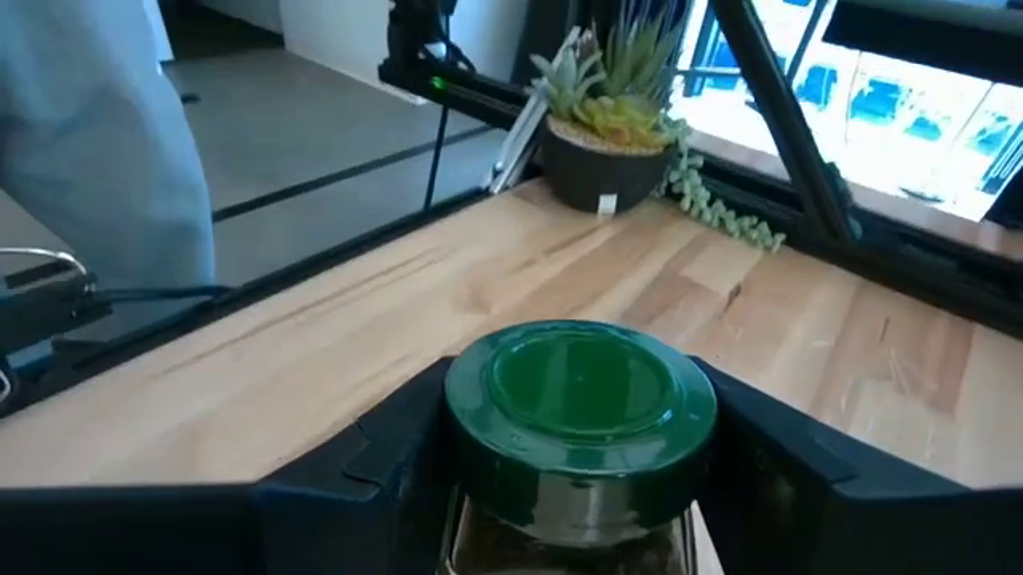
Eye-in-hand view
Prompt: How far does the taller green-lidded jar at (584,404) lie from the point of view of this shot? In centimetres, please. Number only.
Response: 8.7

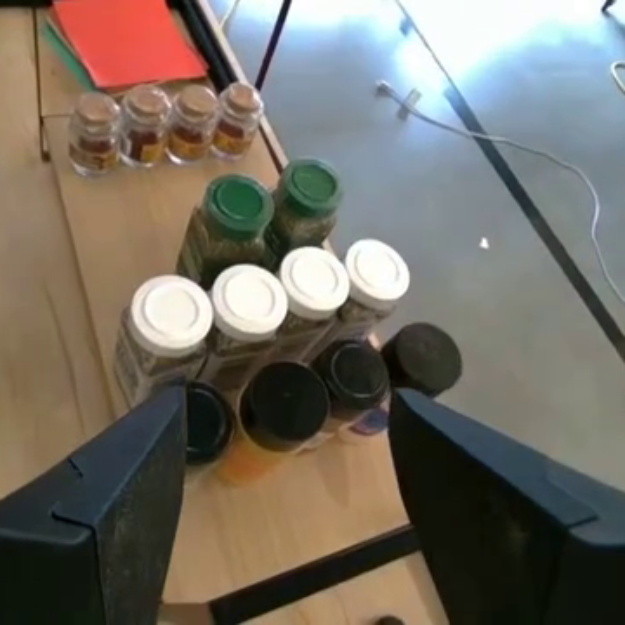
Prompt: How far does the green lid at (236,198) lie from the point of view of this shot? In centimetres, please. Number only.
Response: 35.1

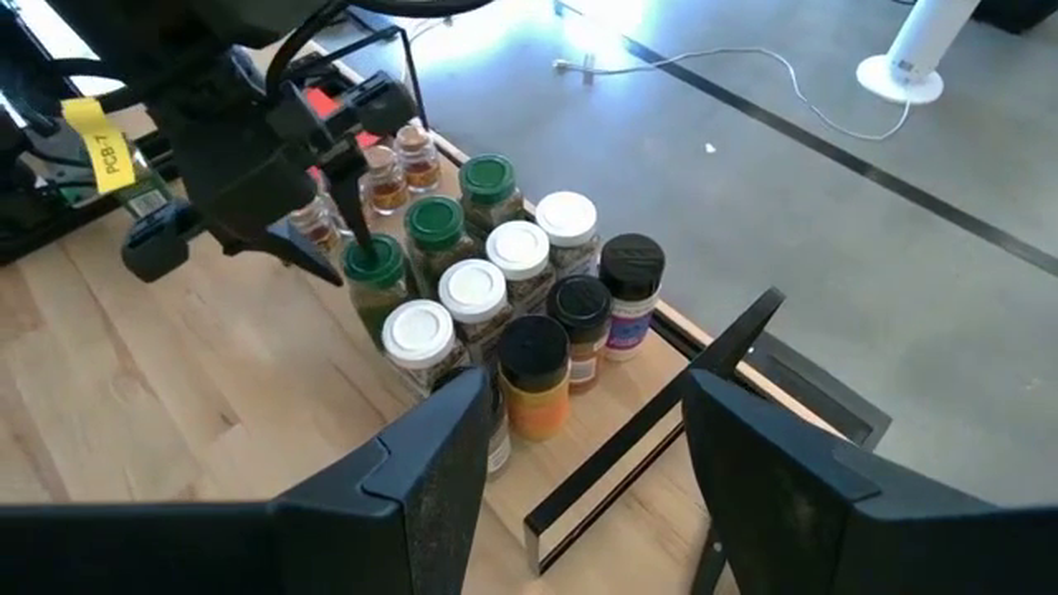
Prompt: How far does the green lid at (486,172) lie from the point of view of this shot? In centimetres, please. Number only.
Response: 41.8

